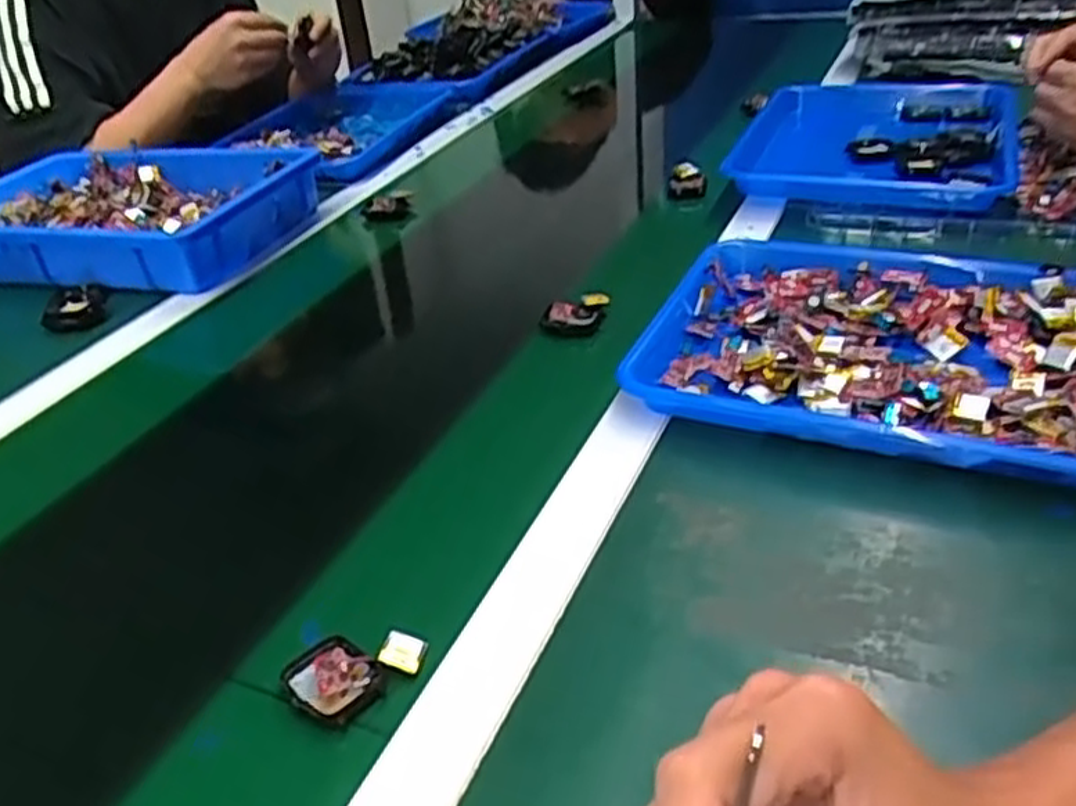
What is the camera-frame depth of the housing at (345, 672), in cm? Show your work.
Opposite edges: (302, 712), (412, 634)
Actual size across the line of sight ≈ 6.4 cm
Size in the image = sqrt((412 - 302)^2 + (712 - 634)^2) = 135 px
Focal length ≈ 930 px
Depth = focal length * actual size / size in the image = 930 * 6.4 / 135 = 44.1 cm
